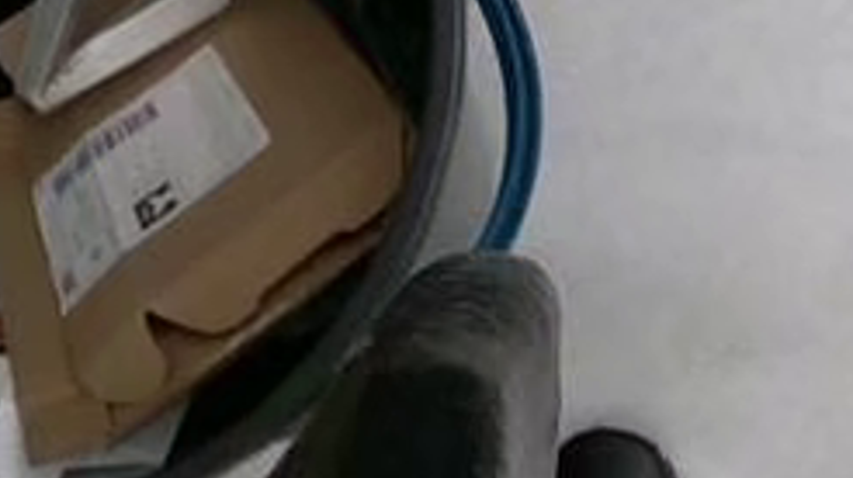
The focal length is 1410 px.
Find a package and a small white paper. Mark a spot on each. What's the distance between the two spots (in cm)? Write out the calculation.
Package: at (188, 199), depth: about 47.1 cm
Small white paper: at (188, 129), depth: about 48.6 cm
Offset across the image: about 2.4 cm
Depth offset = 48.6 - 47.1 = 1.5 cm
Total distance = sqrt(offset across the image^2 + depth offset^2) = sqrt(2.4^2 + 1.5^2) = 2.8 cm
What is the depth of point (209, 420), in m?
0.45
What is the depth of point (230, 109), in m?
0.48
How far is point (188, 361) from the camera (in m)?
0.45
